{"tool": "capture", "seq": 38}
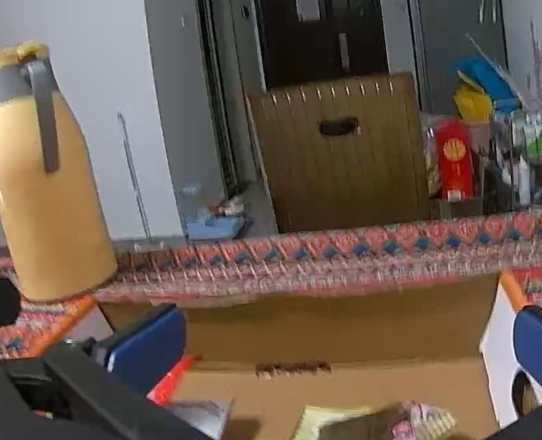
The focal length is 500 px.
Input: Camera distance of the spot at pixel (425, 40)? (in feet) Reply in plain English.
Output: I'd say 8.8 feet.
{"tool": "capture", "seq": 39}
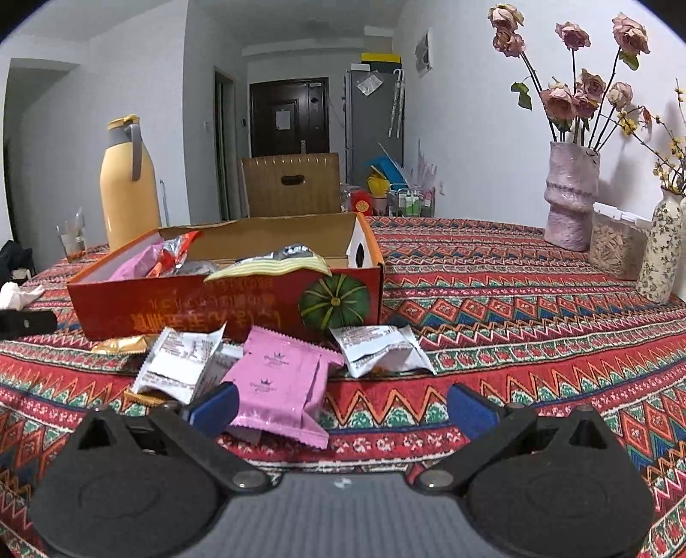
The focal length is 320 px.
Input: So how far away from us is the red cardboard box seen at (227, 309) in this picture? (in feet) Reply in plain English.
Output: Roughly 0.8 feet.
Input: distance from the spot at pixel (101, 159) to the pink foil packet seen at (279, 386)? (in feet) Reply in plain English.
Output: approx 11.1 feet
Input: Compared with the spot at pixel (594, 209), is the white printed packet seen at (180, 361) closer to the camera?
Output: Yes
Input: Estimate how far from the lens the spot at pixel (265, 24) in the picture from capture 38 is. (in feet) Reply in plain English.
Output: It's about 15.0 feet away.
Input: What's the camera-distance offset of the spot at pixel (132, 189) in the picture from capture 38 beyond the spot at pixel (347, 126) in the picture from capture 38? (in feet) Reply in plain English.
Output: Roughly 5.8 feet farther from the camera.
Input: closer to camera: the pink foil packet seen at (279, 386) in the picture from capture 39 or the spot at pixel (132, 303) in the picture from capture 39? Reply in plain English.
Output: The pink foil packet seen at (279, 386) in the picture from capture 39 is nearer the lens.
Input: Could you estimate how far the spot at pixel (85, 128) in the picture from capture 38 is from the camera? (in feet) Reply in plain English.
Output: Close to 9.4 feet.
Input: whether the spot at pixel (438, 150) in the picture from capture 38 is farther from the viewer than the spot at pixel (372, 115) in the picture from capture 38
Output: Yes
